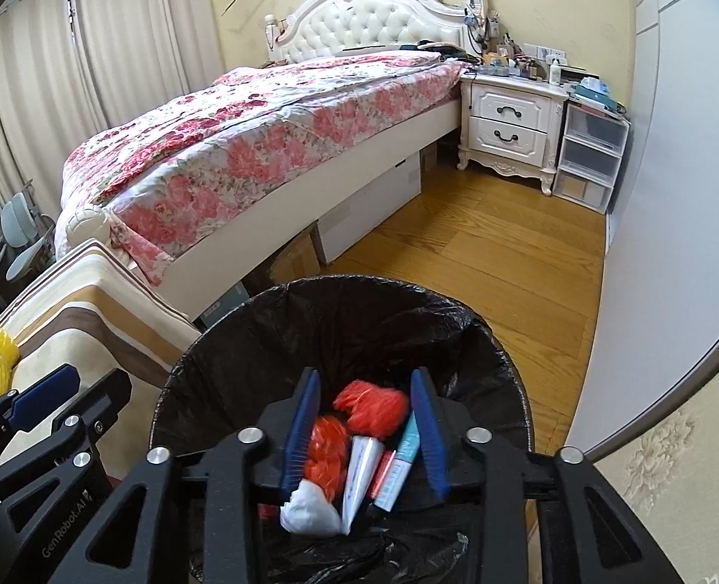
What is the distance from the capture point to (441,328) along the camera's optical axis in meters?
0.228

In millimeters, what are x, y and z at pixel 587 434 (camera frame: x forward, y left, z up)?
(460, -462, -288)

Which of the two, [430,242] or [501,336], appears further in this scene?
[430,242]

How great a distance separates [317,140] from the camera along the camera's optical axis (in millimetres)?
781

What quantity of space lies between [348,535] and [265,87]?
1.185 m

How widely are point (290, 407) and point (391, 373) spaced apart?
22.6 centimetres

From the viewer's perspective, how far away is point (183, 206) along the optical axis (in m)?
0.563

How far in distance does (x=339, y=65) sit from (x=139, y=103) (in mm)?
1967

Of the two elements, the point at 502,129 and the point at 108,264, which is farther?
the point at 502,129

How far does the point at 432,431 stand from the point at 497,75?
5.463 feet

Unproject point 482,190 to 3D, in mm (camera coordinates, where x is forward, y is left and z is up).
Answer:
(1393, -601, 499)

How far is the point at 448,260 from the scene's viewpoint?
1079 mm

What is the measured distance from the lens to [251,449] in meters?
0.065

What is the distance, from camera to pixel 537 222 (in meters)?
1.183

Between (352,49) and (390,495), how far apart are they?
80.65 inches

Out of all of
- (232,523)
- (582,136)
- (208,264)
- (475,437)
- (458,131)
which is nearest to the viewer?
(232,523)

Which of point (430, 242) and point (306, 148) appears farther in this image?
point (430, 242)

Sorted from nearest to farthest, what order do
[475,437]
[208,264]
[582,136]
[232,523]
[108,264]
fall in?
[232,523] → [475,437] → [108,264] → [208,264] → [582,136]

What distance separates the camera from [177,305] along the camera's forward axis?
0.644 m

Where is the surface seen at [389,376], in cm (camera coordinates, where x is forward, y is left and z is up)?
(30.6, -3.0, -8.5)

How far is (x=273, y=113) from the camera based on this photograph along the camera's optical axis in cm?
66.5

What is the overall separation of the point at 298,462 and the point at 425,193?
1.475 metres

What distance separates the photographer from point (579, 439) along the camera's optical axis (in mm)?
486
